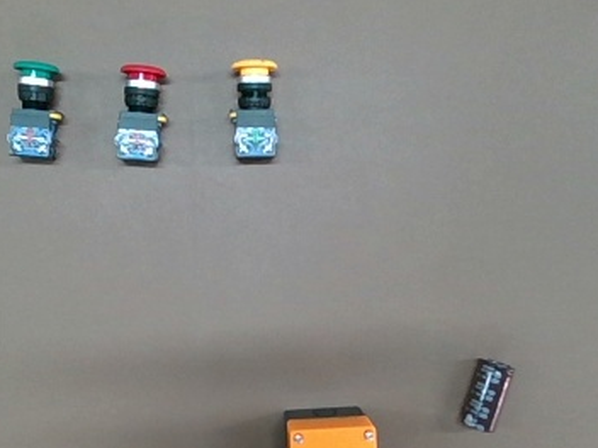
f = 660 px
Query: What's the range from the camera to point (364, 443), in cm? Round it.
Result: about 54 centimetres
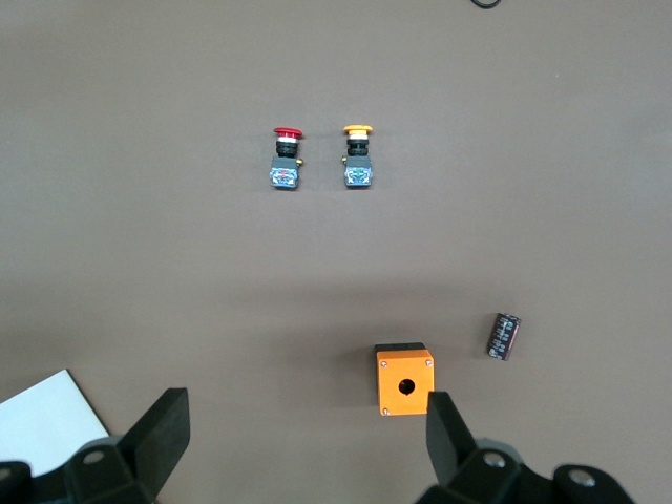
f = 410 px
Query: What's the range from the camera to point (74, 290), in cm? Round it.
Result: about 59 centimetres
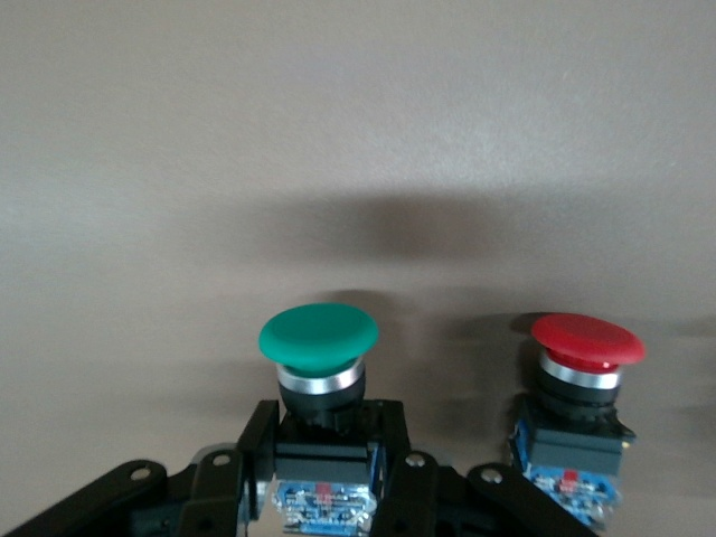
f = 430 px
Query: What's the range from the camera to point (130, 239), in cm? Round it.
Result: about 21 centimetres
